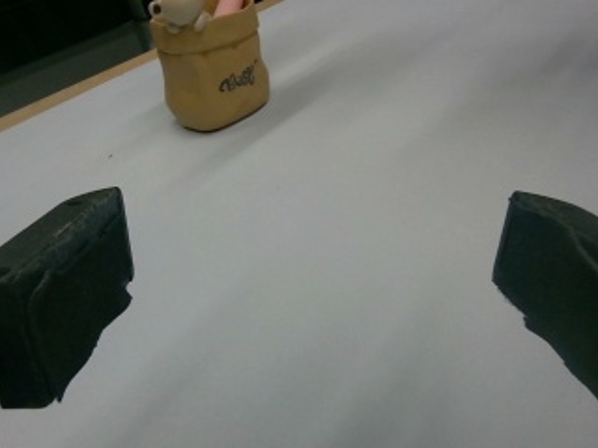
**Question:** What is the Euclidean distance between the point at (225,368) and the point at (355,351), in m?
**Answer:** 0.054 metres

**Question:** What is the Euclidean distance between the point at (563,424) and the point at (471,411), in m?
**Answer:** 0.028 metres

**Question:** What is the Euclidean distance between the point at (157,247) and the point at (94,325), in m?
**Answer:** 0.147 metres

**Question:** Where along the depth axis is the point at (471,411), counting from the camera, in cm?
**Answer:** 14.2 centimetres

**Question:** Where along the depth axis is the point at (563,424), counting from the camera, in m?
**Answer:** 0.136 metres

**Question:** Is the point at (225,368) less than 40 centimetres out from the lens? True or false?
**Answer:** True

